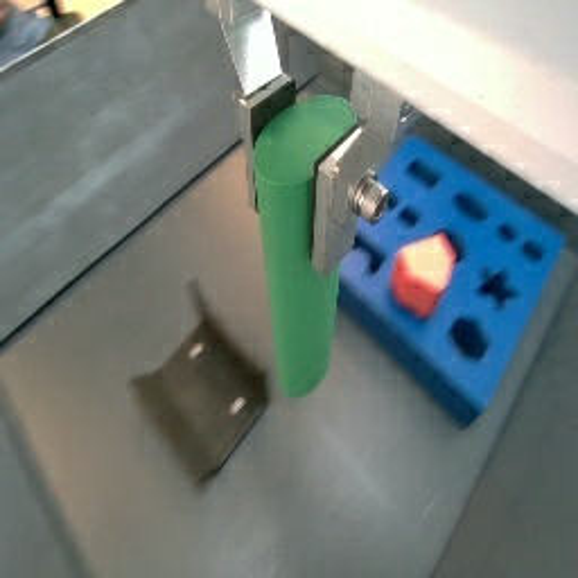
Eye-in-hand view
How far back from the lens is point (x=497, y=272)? 42.5cm
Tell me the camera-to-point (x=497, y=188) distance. 53.0cm
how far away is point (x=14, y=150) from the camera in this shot 45.3cm
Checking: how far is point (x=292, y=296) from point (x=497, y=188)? 50.8cm
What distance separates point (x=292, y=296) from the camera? 15.5cm
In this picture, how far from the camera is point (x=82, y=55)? 48.9cm
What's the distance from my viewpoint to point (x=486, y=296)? 44.4cm
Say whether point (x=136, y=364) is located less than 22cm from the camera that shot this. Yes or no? No
